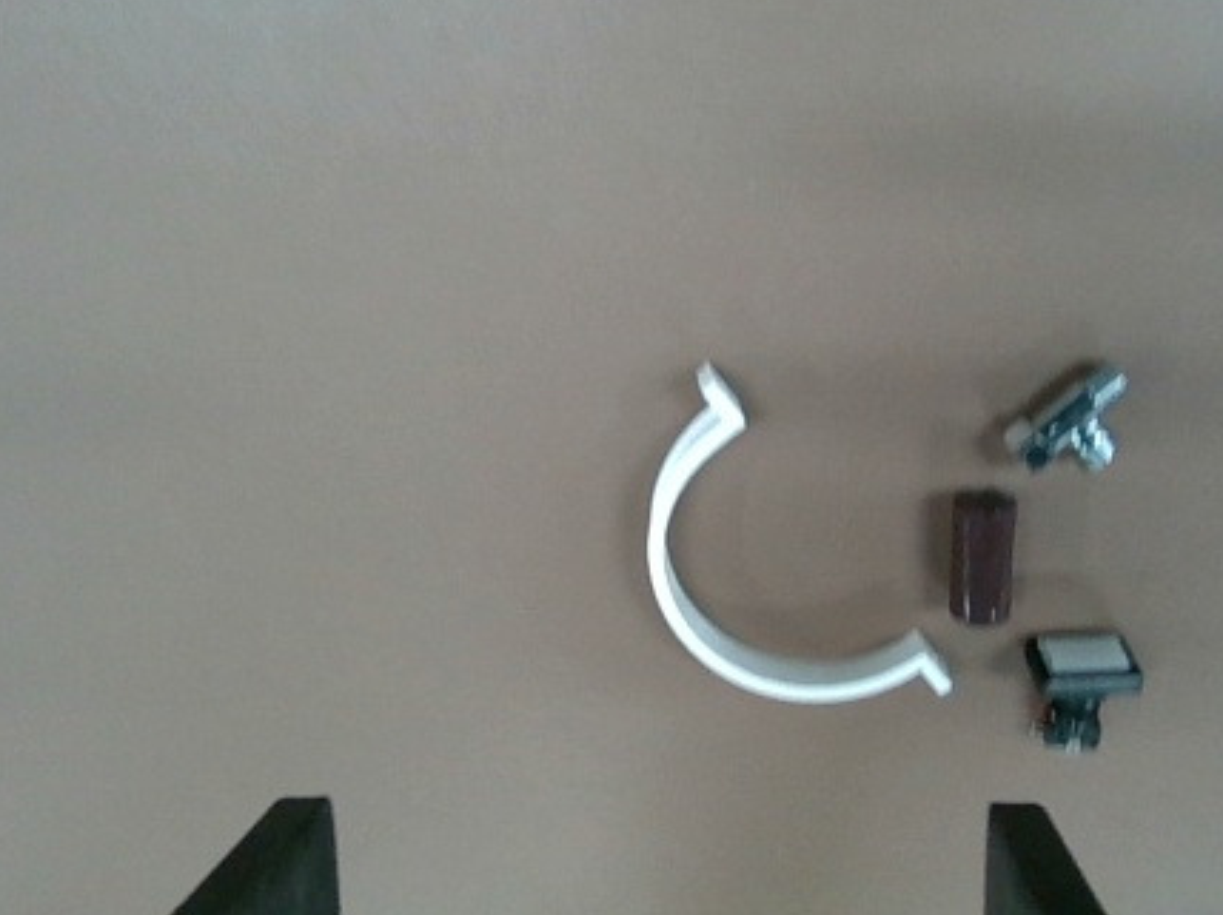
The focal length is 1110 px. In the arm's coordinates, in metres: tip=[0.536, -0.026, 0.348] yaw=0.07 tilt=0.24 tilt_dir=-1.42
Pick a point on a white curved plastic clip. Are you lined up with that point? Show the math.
White curved plastic clip: pixel (773, 676)
Where the gripper would land: (690, 335)
Gap right in the image ≈ 0.036 m
Gap up in the image ≈ -0.170 m
Image right, in the arm's axes = (cos(yaw), sin(yaw)) = (cos(0.07), sin(0.07)) = (0.998, 0.070)
Image up, in the arm's axes = (-sin(yaw), cos(yaw)) = (-0.070, 0.998)
Move = gap right · image right + gap up · image up = 0.036 · (0.998, 0.070) + (-0.170) · (-0.070, 0.998) = (0.048, -0.167) m
Goal = tip + move = (0.536, -0.026) + (0.048, -0.167) = (0.584, -0.193) m
Distance to move = √(0.048² + (-0.167)²) = 0.174 m
Lined up (within 0.02 m)? 0.174 ≥ 0.02, so no
